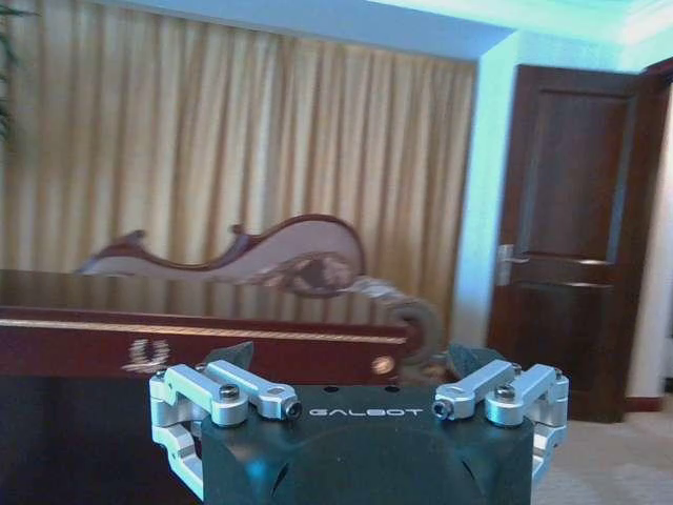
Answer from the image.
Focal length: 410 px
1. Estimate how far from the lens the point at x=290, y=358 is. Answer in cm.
It's 95.8 centimetres away.
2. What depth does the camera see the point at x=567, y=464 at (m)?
Close to 1.934 metres.
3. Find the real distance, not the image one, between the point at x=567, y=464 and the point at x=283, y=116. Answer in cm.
About 272.6 centimetres, straight-line.
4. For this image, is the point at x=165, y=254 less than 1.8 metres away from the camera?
No
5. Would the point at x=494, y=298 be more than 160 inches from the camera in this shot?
No
